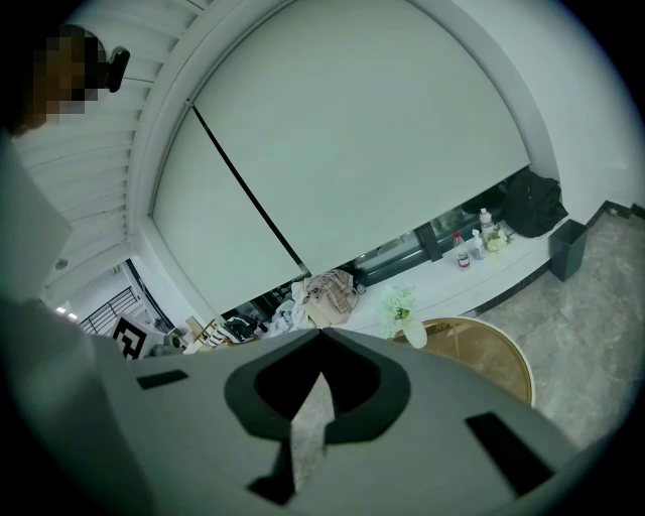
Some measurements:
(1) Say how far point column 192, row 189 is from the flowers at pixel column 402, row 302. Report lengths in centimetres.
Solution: about 178.3 cm
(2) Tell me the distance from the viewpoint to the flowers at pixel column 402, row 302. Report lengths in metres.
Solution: about 0.374 m
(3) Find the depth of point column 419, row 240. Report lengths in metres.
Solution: about 1.059 m
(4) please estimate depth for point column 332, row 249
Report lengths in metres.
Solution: about 0.996 m
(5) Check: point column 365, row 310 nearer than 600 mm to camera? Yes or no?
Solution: no
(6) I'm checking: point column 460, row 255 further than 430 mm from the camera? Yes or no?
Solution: yes
